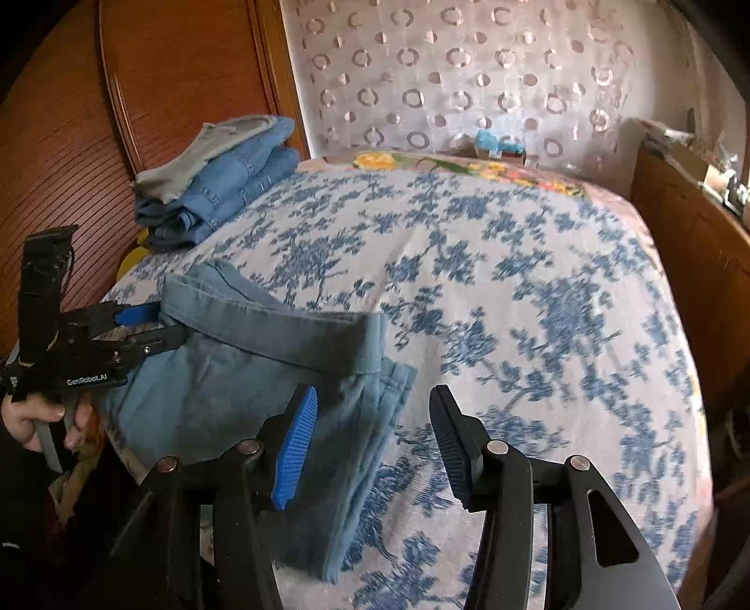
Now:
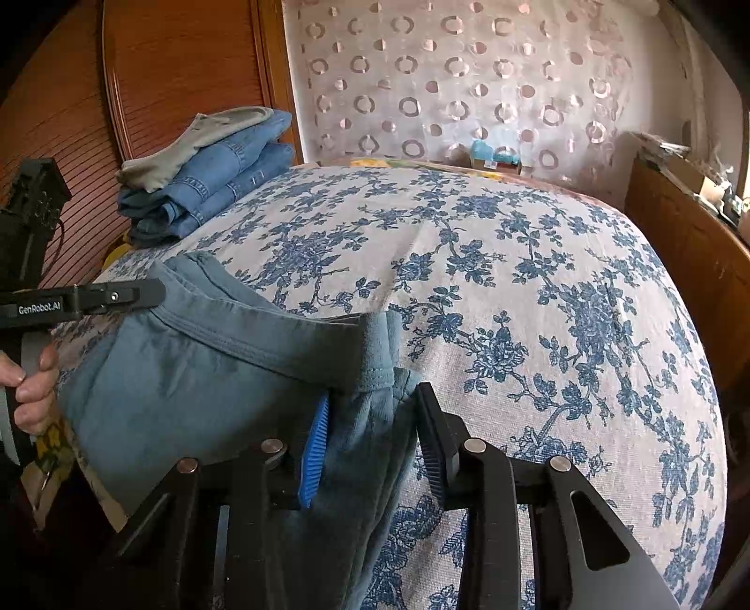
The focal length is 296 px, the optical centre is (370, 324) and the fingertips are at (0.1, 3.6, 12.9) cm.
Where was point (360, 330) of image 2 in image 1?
[355, 327]
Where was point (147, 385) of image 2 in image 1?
[178, 377]
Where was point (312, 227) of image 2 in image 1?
[316, 232]
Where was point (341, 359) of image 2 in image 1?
[339, 351]
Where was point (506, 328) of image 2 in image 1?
[481, 321]
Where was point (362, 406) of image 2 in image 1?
[353, 386]
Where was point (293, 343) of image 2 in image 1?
[299, 339]
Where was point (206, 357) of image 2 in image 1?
[227, 352]
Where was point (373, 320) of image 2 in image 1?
[367, 318]
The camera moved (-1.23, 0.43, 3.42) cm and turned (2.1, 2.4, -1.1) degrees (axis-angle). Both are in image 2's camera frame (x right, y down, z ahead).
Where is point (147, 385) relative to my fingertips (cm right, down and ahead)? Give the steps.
Match in image 1: (178, 377)
Lens distortion: too large to triangulate
Estimated depth ≈ 13.5 cm
Right of the camera ≈ -13.1 cm
Down from the camera ≈ 3.6 cm
Offset = (right, down, depth) - fingertips = (-13.1, 3.6, 13.5) - (0.1, 3.6, 12.9) = (-13.2, 0.0, 0.6) cm
Between the fingers? no
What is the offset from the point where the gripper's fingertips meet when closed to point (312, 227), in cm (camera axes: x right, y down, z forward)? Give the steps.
Match in image 1: (316, 232)
Lens distortion: small
Corrected for the turn = (316, 232) rotated by (-2.1, -2.4, 1.1) degrees = (305, 242)
Parallax in y = 242 - 227 = 15 px
Pixels from centre = 242 - 324 = -82 px
Depth = (focal length * move down - pixels from centre * move ahead) / parallax = (296 * 0.43 - (-82) * 3.42) / 15 = (127.28 - (-280.44)) / 15 = 407.72 / 15 = 27.2 cm
Right of the camera ≈ -5.6 cm
Down from the camera ≈ -9.4 cm
Offset = (right, down, depth) - fingertips = (-5.6, -9.4, 27.2) - (0.1, 3.6, 12.9) = (-5.7, -13.0, 14.3) cm
Between the fingers? no
